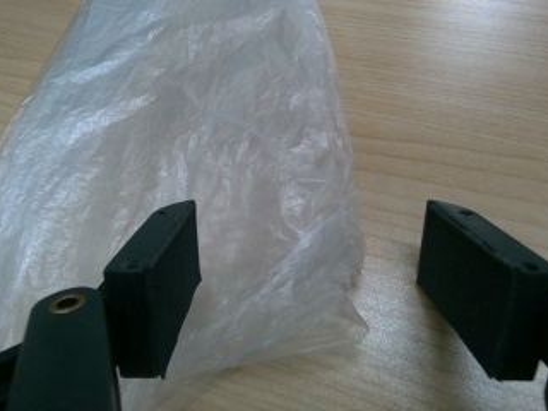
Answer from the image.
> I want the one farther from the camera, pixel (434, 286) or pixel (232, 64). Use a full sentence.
As for pixel (434, 286) and pixel (232, 64), the farther away is pixel (232, 64).
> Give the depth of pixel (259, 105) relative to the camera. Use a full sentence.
The distance between the camera and pixel (259, 105) comes out to 14.6 centimetres.
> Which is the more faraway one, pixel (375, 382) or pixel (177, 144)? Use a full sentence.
Of pixel (375, 382) and pixel (177, 144), the more remote from the camera is pixel (177, 144).
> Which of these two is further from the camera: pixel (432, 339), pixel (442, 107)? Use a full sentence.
Checking pixel (432, 339) against pixel (442, 107), the farther from the camera turns out to be pixel (442, 107).
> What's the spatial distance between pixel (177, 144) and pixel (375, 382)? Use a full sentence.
Taking depth into account, pixel (177, 144) and pixel (375, 382) are 10.4 centimetres apart.
